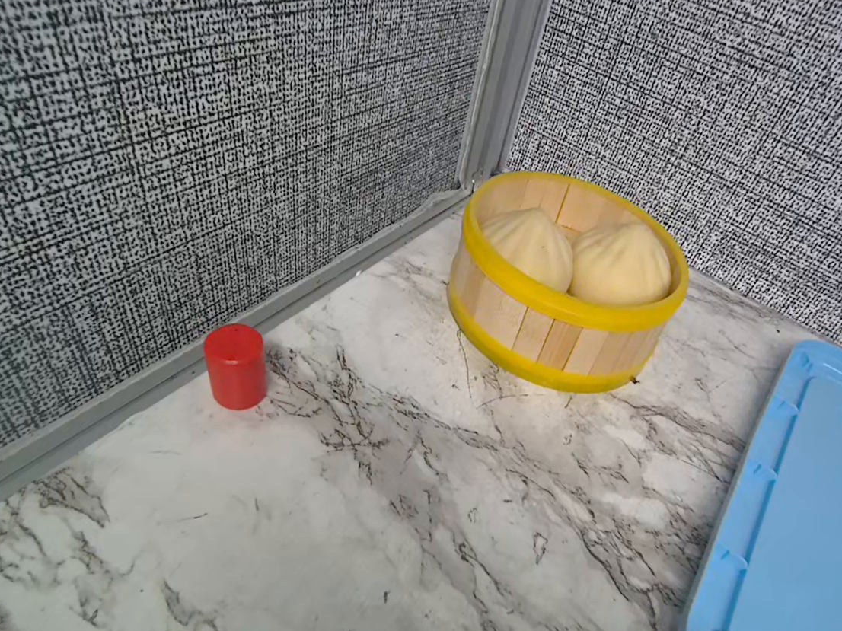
Q: Which object, the yellow steamer basket at (x=575, y=347) or the red cup, has the smaller real-world dimensions? Format: JSON
A: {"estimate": "red cup"}
Q: From the camera's view, to reach the yellow steamer basket at (x=575, y=347), which way must the red cup travel horizontally? Format: JSON
A: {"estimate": "right"}
